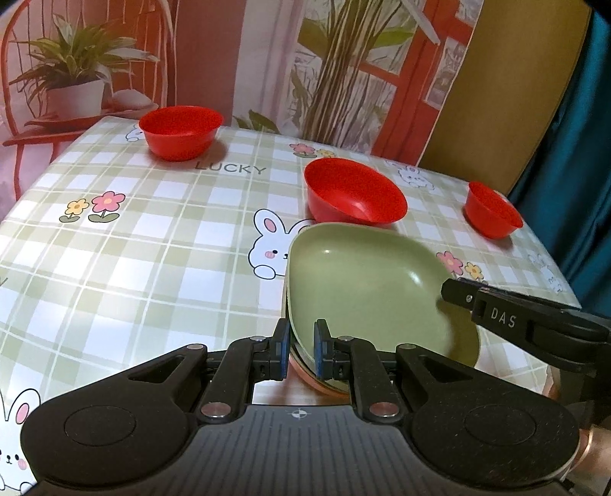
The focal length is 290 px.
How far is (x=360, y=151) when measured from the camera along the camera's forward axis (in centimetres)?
53.0

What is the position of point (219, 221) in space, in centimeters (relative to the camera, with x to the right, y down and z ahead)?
(-8.2, -3.4, 27.5)

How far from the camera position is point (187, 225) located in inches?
10.30

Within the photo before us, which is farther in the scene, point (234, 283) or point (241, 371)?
point (234, 283)

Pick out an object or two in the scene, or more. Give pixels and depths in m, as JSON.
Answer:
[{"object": "checked tablecloth", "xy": [133, 244], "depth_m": 0.230}]

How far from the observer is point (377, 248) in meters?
0.221

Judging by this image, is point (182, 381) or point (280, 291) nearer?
point (182, 381)

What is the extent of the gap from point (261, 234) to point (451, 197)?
354 millimetres

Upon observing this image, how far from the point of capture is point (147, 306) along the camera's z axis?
7.66 inches

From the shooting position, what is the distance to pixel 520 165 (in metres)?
0.519

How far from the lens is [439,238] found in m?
0.350

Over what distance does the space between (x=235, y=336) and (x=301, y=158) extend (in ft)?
0.950

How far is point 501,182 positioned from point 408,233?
452 mm

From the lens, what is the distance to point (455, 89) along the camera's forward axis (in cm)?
41.5

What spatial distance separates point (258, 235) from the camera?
27.5 centimetres

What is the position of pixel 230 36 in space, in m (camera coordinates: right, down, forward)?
(-0.112, -0.344, 0.341)

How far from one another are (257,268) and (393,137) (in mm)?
408

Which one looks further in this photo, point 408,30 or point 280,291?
point 408,30
